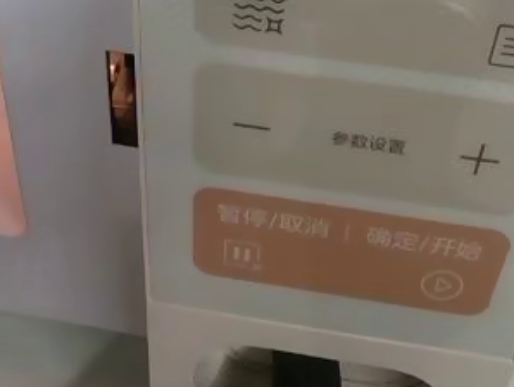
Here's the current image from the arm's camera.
The real-world length of the orange rectangular button comes to approximately 2.3 inches.
